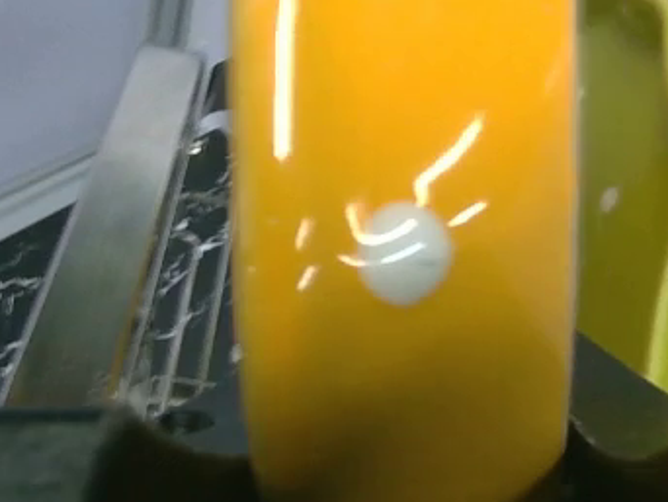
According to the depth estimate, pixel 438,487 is 0.068 m from the camera.
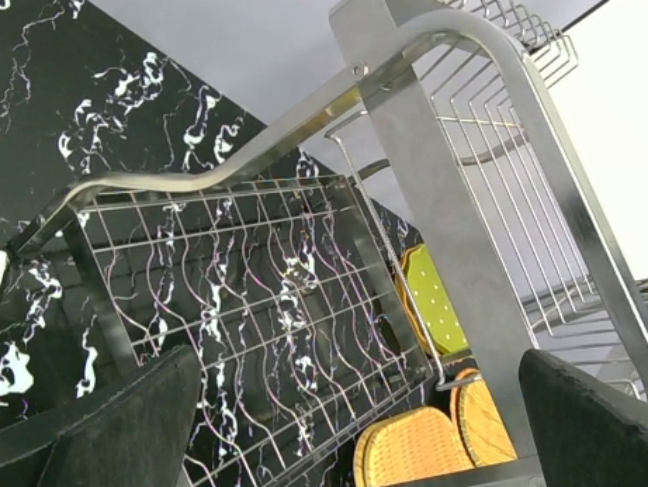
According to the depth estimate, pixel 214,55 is 0.682 m from the camera.
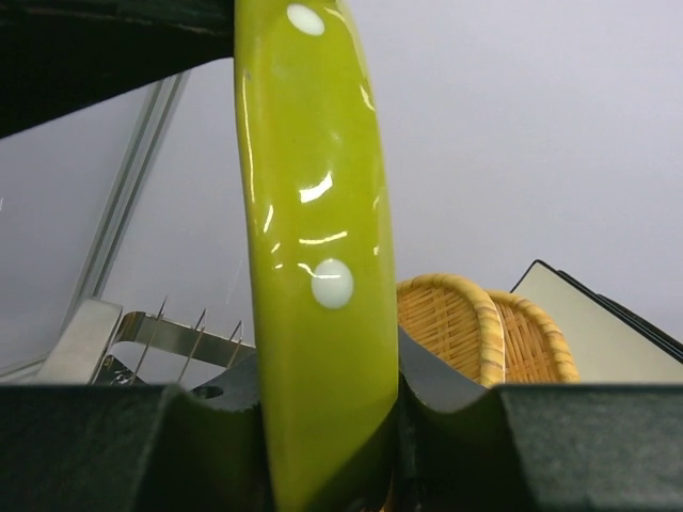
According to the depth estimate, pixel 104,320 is 0.219 m from the camera.
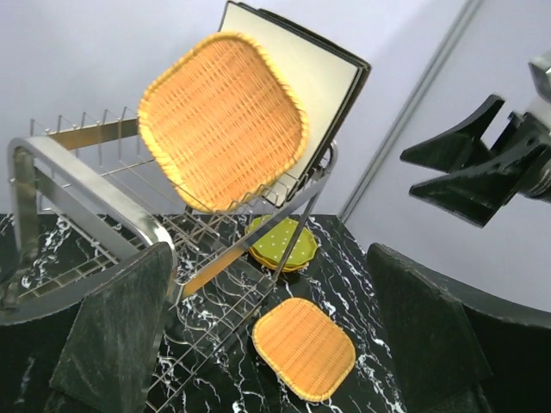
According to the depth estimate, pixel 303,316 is 0.743 m from the camera.
